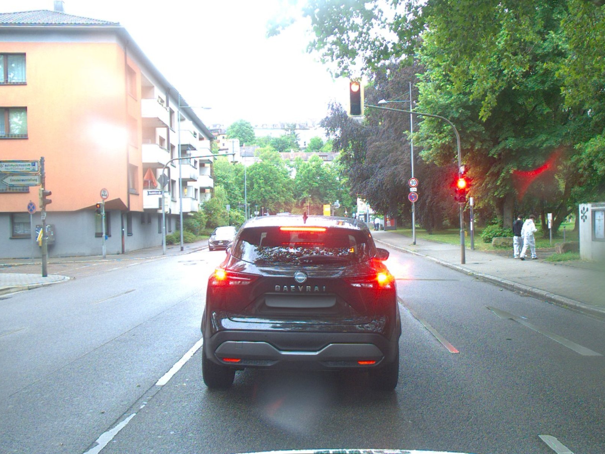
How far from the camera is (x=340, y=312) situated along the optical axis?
5064mm

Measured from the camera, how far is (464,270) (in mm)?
20737

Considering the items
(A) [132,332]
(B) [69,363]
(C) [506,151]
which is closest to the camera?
(B) [69,363]

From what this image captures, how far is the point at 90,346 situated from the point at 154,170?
121ft

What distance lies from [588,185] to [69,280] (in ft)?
81.8

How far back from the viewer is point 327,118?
209 ft

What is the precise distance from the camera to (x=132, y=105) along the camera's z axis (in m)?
37.1

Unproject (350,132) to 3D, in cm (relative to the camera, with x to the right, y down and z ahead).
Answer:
(504, -938, 6334)

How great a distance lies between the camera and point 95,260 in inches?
1251

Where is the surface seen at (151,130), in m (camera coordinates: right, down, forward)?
(-10.65, -6.49, 43.70)

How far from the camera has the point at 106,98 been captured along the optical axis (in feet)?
111

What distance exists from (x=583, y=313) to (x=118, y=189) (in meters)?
27.7

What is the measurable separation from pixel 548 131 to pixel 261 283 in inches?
1178

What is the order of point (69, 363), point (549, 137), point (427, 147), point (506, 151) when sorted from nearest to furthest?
point (69, 363) → point (549, 137) → point (506, 151) → point (427, 147)

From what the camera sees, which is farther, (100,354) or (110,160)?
(110,160)

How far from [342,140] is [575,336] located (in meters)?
55.4

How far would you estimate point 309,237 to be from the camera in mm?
5188

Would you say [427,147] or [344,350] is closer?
[344,350]

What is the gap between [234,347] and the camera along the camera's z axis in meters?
5.09

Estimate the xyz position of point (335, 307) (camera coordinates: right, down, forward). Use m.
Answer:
(0.27, 0.64, 5.09)

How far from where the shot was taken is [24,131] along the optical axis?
112ft

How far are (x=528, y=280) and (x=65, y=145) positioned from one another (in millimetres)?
26639

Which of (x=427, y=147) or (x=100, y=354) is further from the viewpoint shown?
(x=427, y=147)
